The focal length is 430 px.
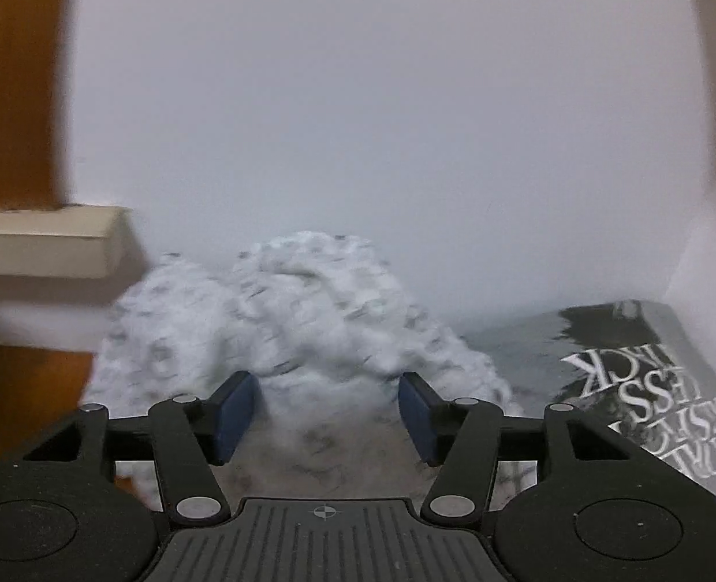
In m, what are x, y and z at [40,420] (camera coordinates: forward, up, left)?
(0.200, -0.081, 0.190)

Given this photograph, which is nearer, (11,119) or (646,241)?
(11,119)

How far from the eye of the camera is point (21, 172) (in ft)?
0.558

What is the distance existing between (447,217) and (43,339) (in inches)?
11.49

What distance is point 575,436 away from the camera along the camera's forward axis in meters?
0.079

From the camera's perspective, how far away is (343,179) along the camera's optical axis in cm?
24.3

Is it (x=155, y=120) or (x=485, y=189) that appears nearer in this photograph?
(x=155, y=120)

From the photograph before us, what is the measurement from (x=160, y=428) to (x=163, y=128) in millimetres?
173

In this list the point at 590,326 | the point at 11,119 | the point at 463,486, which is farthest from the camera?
the point at 590,326

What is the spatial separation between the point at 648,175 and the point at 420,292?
24.3cm

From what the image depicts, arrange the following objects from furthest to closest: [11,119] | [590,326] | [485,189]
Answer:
[590,326]
[485,189]
[11,119]

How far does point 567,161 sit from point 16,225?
0.355 m

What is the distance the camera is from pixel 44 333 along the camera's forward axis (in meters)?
0.238

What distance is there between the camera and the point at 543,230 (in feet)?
1.017

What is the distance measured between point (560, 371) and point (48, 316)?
0.358 m

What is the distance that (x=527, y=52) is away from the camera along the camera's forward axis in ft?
0.741

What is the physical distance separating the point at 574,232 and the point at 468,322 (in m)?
0.117

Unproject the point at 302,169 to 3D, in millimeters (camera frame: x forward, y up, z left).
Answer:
(231, 68, 30)

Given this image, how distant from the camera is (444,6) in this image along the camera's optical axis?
0.650ft

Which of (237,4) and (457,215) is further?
(457,215)

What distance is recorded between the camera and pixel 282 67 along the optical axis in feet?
0.643

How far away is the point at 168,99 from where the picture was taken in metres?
0.187

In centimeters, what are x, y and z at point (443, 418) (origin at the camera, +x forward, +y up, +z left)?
(9.7, -3.0, -2.0)
